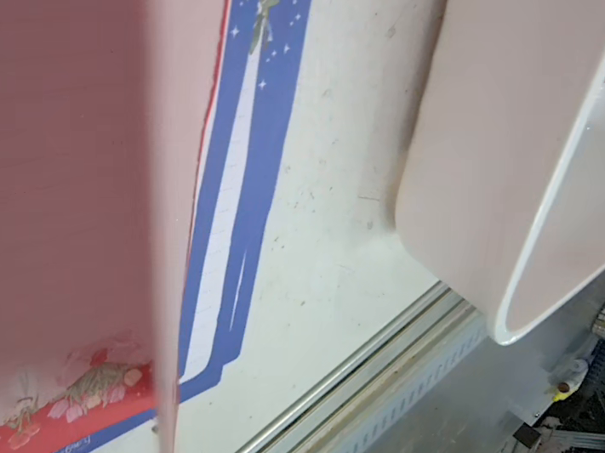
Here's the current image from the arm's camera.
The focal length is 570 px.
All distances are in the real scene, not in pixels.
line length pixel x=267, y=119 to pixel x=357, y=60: 2 in.
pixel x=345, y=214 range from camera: 11 in.
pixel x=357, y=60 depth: 9 in.
